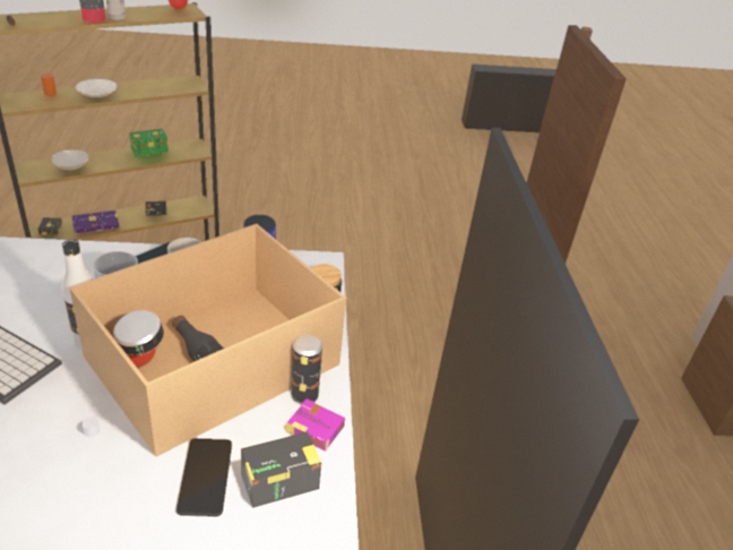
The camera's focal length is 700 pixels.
Distance (the can at pixel (305, 369), the phone at pixel (205, 478)) (cm) = 25
distance from camera to the spot at (1, 456) (cm) = 114
Distance (the spot at (333, 434), the spot at (503, 261)) (cm) = 49
the spot at (333, 434) camera range (cm) = 121
measured depth of the spot at (603, 548) (cm) = 212
the can at pixel (305, 369) camera depth (cm) = 124
distance camera to the box at pixel (316, 423) (cm) = 123
the spot at (1, 456)–the box at pixel (316, 423) distance (cm) = 53
